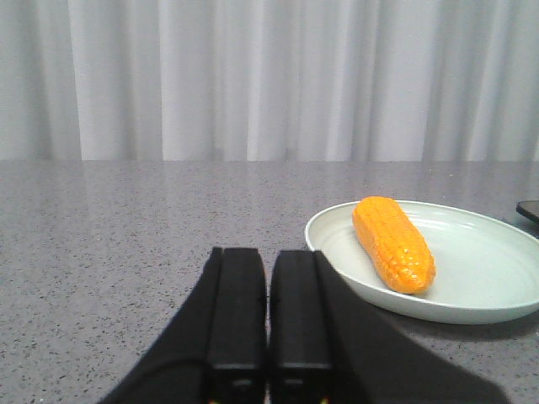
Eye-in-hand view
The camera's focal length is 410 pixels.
The real width of the corn located at (x=393, y=242) is roughly 4.4 centimeters.
